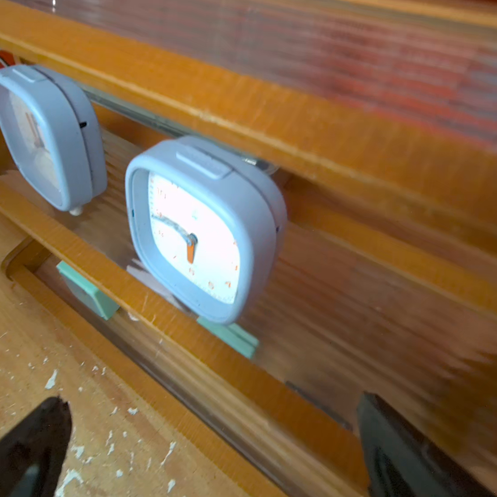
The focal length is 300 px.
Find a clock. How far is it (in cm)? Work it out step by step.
Location: (221, 263)
Opposite edges: (127, 169), (270, 271)
Apparent span = √((270 - 127)² + (271 - 169)²) = 176 px
True span ≈ 9.2 cm
Distance from the camera = focal length · true span / apparent span = 300 · 9.2 / 176 = 15.7 cm
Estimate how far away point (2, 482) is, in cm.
6.9
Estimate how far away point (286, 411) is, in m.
0.17
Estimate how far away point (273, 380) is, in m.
0.17
